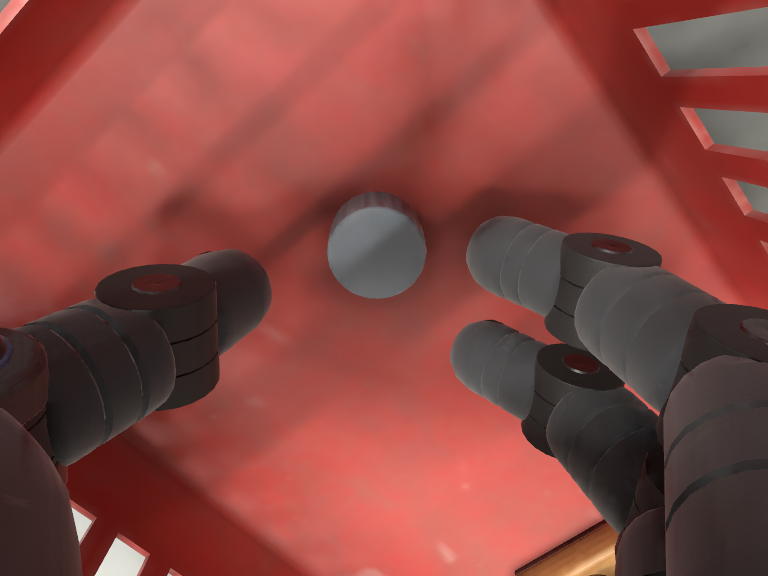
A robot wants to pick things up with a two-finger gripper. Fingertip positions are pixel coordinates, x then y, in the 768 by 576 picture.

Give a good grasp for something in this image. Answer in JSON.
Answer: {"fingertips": [[297, 241], [455, 236]]}

